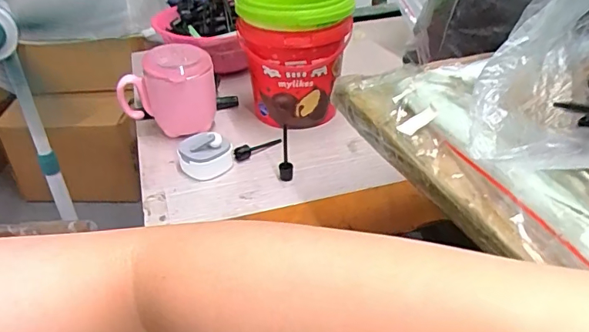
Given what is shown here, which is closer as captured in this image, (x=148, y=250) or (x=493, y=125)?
(x=148, y=250)

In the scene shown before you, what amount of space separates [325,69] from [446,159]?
29.1 cm

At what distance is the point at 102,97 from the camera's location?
4.767 ft

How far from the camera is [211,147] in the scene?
504 millimetres

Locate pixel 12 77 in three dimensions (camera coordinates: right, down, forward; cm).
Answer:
(-54.8, -17.2, 92.2)

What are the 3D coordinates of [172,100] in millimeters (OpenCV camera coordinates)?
(-147, -79, 573)

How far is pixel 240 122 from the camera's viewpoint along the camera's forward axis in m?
0.621

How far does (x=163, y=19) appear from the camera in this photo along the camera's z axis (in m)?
0.735

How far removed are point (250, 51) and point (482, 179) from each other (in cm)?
34.9

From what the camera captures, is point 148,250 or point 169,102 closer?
point 148,250

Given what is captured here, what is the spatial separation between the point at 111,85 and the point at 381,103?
4.027 ft

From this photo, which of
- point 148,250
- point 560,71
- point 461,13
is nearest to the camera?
point 148,250

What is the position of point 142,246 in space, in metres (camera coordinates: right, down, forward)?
(-0.061, 0.032, 0.192)

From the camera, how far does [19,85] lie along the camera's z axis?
3.097ft

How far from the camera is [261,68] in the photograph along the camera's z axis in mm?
547

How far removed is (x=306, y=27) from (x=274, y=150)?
0.141m

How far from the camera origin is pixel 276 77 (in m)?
0.548

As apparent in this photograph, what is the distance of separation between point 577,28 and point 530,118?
0.372 ft

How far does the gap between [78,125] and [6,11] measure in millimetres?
694

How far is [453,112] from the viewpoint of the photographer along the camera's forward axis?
0.302 metres

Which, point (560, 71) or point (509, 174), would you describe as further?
point (560, 71)

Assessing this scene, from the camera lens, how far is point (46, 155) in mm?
1093

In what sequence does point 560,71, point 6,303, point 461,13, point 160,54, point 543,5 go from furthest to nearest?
point 160,54 → point 461,13 → point 560,71 → point 543,5 → point 6,303
